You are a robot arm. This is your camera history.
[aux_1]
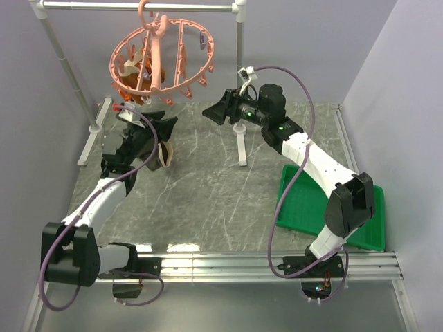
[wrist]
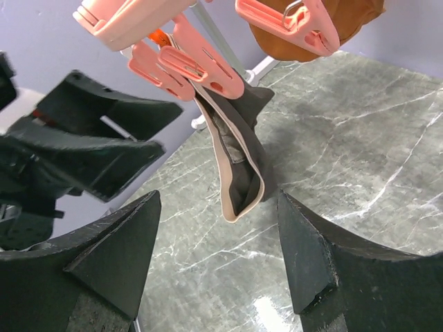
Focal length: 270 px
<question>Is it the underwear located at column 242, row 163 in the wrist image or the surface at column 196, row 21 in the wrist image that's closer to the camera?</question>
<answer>The underwear located at column 242, row 163 in the wrist image.</answer>
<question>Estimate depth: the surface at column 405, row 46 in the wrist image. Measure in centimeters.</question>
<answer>47.1 cm.</answer>
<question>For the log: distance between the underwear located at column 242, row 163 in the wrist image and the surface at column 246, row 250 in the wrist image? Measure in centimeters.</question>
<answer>17.3 cm.</answer>
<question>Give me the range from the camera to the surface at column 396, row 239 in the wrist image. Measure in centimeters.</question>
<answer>37.5 cm.</answer>
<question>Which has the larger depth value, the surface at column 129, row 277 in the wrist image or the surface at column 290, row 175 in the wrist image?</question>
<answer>The surface at column 290, row 175 in the wrist image.</answer>
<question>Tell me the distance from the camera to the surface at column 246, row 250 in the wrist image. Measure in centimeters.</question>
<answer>49.1 cm.</answer>
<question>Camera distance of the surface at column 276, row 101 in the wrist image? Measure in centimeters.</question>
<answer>64.4 cm.</answer>
